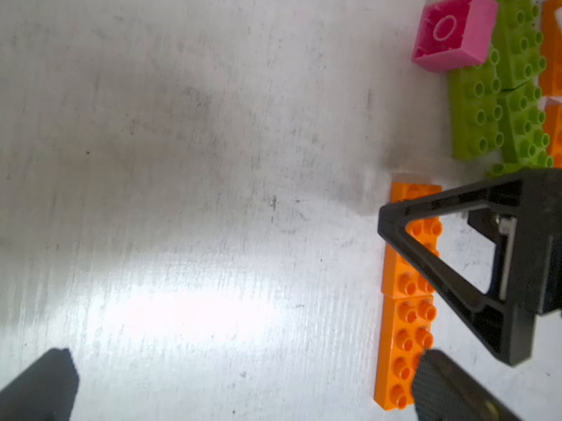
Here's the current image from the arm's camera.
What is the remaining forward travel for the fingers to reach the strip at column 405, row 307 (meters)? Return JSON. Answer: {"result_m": 0.086}
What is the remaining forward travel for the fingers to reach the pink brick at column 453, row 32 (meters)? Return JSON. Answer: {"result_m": 0.135}
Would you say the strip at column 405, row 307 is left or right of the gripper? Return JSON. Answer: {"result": "right"}
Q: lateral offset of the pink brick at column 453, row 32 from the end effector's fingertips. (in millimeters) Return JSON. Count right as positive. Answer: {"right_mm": 111}
